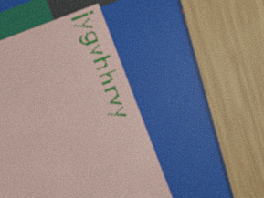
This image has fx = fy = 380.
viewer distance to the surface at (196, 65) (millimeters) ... 106
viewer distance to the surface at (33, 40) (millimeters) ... 111
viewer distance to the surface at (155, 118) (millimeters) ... 109
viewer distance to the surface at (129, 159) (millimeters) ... 111
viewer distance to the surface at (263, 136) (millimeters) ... 105
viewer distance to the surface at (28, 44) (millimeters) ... 111
